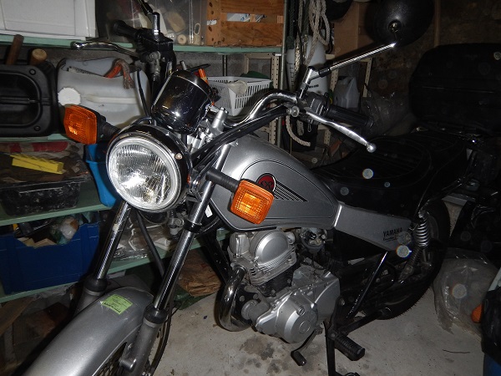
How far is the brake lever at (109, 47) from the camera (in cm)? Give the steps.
Edge pixels: (70, 44), (137, 53)
Actual size: about 17.3 cm
Size in the image = sqrt((137 - 70)^2 + (53 - 44)^2) = 68 px
Focal length: about 350 px
Distance from the camera = focal length * actual size / size in the image = 350 * 17.3 / 68 = 89.0 cm
